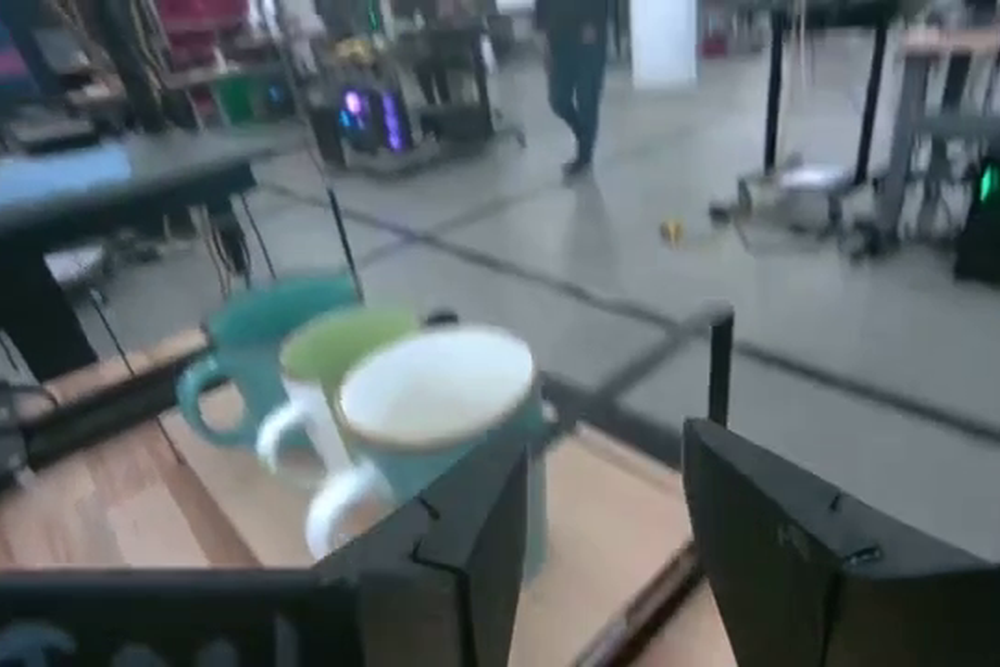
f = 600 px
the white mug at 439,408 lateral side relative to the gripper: Left
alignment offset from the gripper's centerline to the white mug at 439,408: 2.5 in left, 2.9 in down
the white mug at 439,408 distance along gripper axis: 6.1 in
